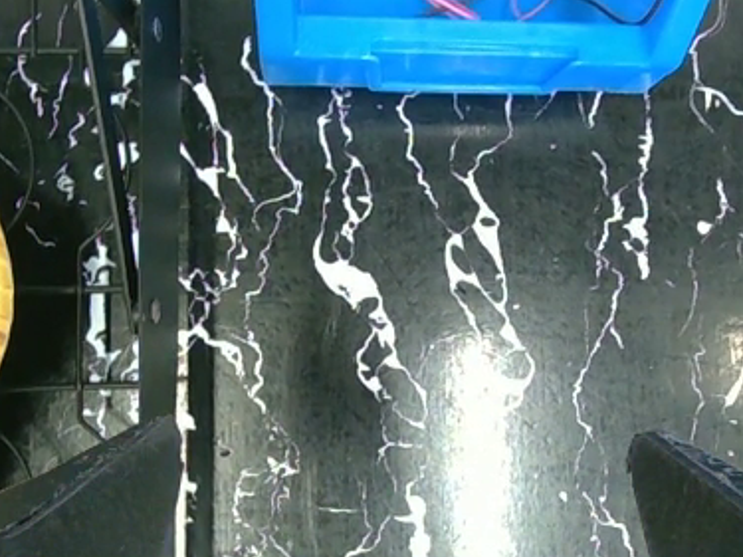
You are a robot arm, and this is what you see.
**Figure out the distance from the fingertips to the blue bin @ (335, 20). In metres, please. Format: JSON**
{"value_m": 0.175}

